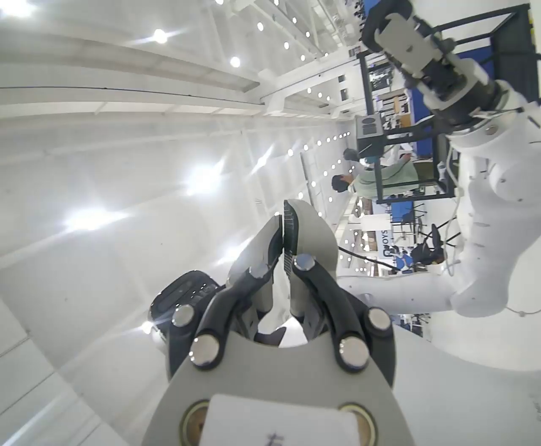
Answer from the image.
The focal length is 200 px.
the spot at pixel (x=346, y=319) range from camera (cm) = 6.5
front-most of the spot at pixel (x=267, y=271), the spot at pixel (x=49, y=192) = spot at pixel (x=267, y=271)
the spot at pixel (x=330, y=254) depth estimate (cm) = 10.2
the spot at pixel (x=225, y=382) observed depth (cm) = 5.4
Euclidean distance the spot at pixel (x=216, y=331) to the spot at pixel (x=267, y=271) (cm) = 3.2
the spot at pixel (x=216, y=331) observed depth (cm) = 6.4
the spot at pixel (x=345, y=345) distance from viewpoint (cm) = 5.7
